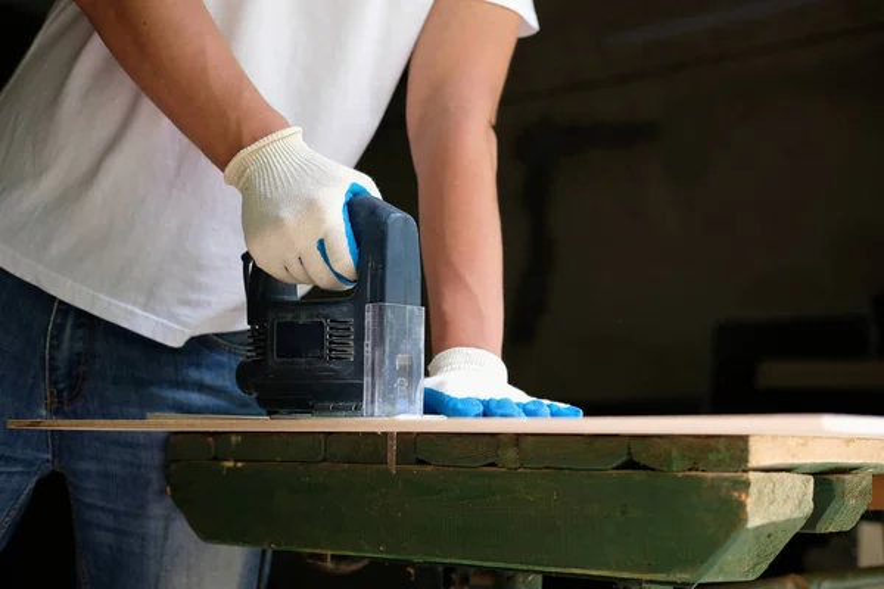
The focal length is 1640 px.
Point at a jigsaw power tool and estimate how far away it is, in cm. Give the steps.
Pixel: (342, 329)
Edges: (274, 414), (416, 226)
Size in pixels = √((416 − 274)² + (414 − 226)²) = 236 px
Actual size ≈ 20.7 cm
Distance = focal length × actual size ÷ size in pixels = 1640 × 20.7 ÷ 236 = 143.8 cm
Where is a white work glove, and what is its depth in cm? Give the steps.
Pixel: (298, 211)
Edges: (262, 139), (338, 289)
Size in pixels = √((338 − 262)² + (289 − 139)²) = 168 px
Actual size ≈ 14.9 cm
Distance = focal length × actual size ÷ size in pixels = 1640 × 14.9 ÷ 168 = 145.5 cm
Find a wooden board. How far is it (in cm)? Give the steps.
Pixel: (504, 514)
Edges: (173, 496), (796, 527)
Size in pixels = √((796 − 173)² + (527 − 496)²) = 624 px
Actual size ≈ 49.2 cm
Distance = focal length × actual size ÷ size in pixels = 1640 × 49.2 ÷ 624 = 129.3 cm
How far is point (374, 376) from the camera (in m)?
1.423
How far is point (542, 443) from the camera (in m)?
1.287
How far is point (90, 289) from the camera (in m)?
1.638
